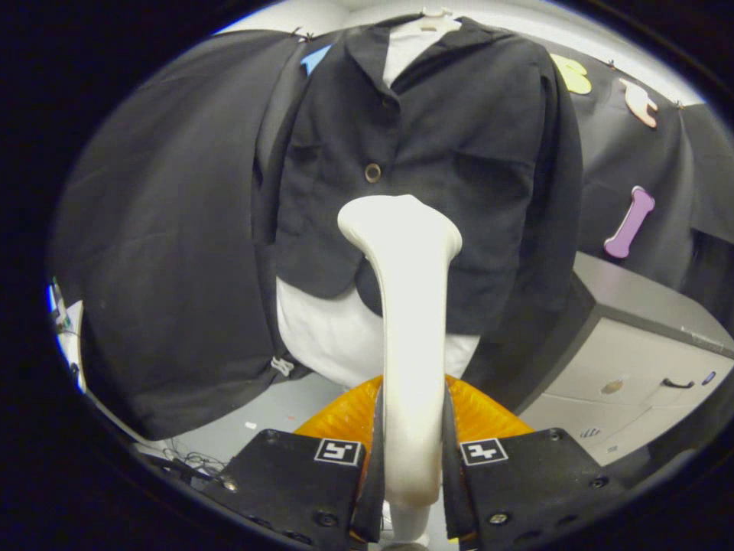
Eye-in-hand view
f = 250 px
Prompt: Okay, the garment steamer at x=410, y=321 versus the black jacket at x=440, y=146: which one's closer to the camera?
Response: The garment steamer

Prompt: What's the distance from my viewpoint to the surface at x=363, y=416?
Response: Roughly 95mm

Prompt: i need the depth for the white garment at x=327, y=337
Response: Roughly 365mm

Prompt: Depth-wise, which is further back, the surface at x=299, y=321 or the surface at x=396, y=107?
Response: The surface at x=299, y=321

